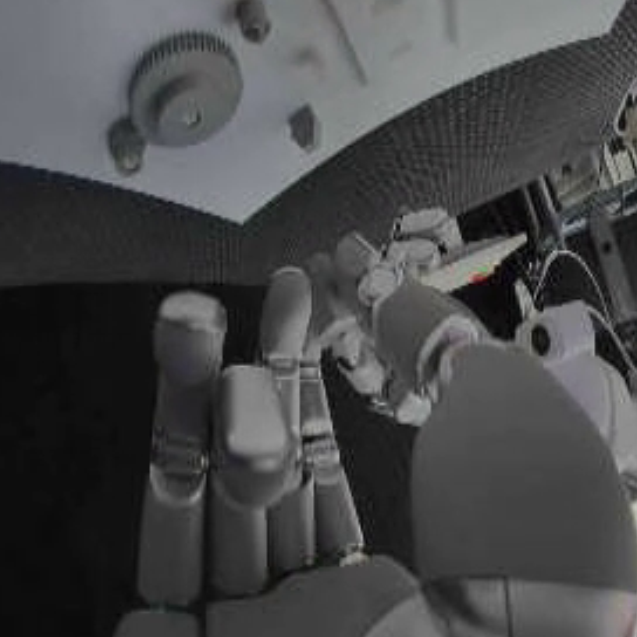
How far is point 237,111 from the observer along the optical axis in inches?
7.53

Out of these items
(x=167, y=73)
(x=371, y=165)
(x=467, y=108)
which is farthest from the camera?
(x=371, y=165)

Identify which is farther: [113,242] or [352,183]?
[352,183]

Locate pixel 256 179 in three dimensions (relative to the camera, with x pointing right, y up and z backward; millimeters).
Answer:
(-55, 98, -271)

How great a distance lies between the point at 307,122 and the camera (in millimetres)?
209

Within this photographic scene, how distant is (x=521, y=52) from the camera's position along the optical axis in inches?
7.71

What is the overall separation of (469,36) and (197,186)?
0.721 feet

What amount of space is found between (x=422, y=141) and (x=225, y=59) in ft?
0.775

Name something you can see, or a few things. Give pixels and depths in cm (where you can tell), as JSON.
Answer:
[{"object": "grey gear", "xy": [181, 80], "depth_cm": 13.7}, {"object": "board", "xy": [24, 29]}]

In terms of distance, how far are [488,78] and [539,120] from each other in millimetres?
151

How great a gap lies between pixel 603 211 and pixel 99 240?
1382 mm

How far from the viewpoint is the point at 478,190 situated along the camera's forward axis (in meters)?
0.509

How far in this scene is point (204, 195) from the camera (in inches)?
10.11

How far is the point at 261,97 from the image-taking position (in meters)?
0.188

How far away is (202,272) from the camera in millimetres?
403

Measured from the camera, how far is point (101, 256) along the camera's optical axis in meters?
0.257

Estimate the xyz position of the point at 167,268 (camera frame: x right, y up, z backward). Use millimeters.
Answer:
(-174, 50, -347)

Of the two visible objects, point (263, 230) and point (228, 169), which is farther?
point (263, 230)
